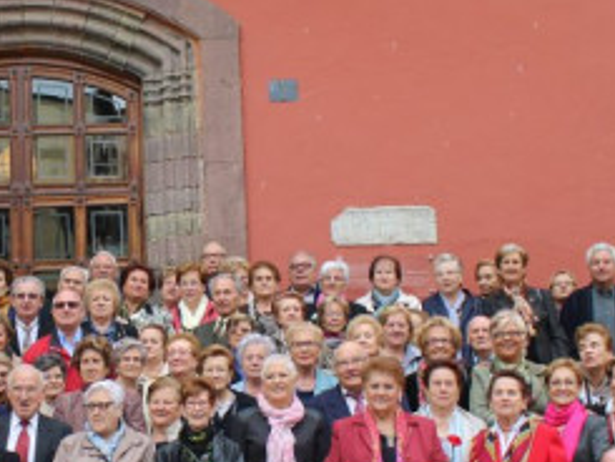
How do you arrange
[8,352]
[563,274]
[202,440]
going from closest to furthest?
1. [202,440]
2. [8,352]
3. [563,274]

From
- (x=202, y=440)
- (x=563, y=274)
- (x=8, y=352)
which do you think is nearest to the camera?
(x=202, y=440)

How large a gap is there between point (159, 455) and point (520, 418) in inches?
67.2

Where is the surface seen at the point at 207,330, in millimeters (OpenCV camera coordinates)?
(-574, 570, 8321)

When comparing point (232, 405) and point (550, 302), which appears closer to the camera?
point (232, 405)

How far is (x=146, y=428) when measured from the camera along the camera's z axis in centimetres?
702

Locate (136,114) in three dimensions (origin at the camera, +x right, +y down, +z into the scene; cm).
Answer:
(-127, -88, 1083)

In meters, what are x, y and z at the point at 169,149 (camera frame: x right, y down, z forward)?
(-1.01, -0.60, 10.59)

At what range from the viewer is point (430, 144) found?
10791 mm

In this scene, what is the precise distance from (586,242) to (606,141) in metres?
0.75

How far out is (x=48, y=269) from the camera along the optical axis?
418 inches

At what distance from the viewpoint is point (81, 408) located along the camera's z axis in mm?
7124

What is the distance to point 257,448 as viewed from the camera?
6.74 metres

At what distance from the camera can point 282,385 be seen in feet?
22.2

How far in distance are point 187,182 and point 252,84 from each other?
2.82 ft

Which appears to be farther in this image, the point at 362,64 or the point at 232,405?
the point at 362,64

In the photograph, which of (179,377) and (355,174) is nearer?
(179,377)

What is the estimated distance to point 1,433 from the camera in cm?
676

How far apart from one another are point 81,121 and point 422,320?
3590mm

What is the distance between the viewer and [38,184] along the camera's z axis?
10.6 metres

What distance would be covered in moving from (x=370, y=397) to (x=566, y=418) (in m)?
1.02

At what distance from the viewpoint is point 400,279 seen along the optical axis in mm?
10099

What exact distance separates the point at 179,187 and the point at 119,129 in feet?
2.30
